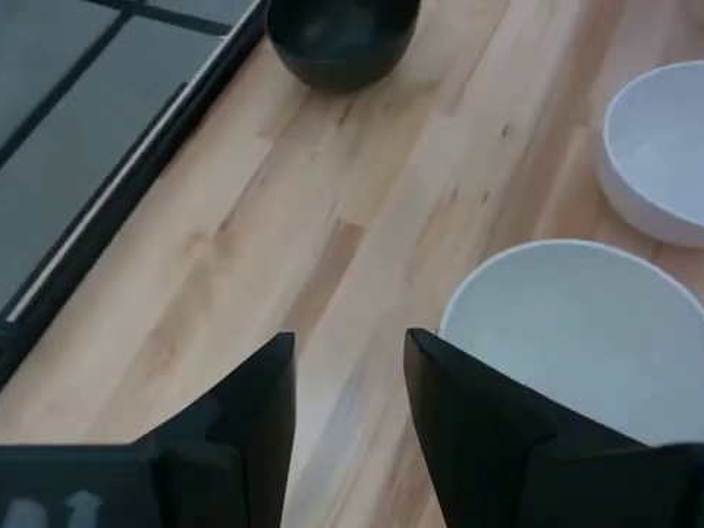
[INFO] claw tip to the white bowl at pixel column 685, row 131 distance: 44.2 cm.
